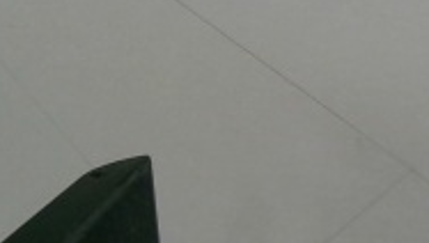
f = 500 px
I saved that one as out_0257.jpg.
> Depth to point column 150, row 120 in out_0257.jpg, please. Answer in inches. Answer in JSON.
{"estimate_in": 9}
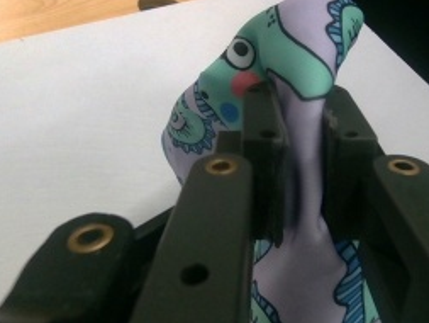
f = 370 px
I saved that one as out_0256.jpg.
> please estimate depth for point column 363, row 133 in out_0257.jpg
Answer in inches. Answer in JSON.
{"estimate_in": 8}
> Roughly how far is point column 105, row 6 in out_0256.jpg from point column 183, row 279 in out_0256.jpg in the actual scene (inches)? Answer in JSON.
{"estimate_in": 14}
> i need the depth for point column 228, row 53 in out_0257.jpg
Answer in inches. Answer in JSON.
{"estimate_in": 10}
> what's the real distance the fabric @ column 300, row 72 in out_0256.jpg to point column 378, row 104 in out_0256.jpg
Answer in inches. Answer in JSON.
{"estimate_in": 13}
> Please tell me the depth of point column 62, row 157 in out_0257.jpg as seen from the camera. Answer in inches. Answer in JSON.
{"estimate_in": 9}
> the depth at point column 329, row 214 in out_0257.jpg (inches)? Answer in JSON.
{"estimate_in": 7}
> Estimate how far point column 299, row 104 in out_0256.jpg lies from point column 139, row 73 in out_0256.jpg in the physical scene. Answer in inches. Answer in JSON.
{"estimate_in": 9}
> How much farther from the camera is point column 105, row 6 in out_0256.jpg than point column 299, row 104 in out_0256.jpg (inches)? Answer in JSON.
{"estimate_in": 10}
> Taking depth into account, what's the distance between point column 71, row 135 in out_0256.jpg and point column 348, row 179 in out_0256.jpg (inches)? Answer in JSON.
{"estimate_in": 8}
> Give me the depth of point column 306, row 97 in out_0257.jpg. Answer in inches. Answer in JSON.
{"estimate_in": 9}
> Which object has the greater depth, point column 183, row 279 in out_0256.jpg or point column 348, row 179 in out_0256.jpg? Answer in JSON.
{"estimate": "point column 348, row 179 in out_0256.jpg"}
